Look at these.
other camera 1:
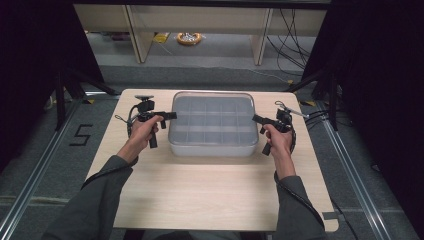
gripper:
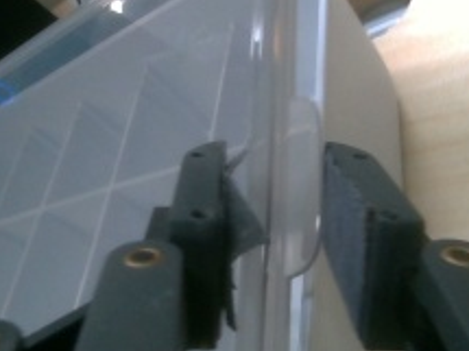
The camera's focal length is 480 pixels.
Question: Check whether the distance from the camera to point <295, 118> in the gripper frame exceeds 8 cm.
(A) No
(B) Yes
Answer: (B)

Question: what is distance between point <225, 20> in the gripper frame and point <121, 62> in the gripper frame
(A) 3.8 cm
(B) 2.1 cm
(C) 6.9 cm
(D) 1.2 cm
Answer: (C)

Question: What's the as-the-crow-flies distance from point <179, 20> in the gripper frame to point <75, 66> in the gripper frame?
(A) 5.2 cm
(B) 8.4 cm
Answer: (B)

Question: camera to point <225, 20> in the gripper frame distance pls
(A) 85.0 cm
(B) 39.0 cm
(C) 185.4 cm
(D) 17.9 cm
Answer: (D)

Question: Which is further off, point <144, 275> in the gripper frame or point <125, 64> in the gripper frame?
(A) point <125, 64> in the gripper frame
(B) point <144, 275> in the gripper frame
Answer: (A)

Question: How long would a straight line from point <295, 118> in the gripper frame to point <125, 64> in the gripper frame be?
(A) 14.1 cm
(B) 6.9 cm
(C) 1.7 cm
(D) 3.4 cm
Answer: (A)

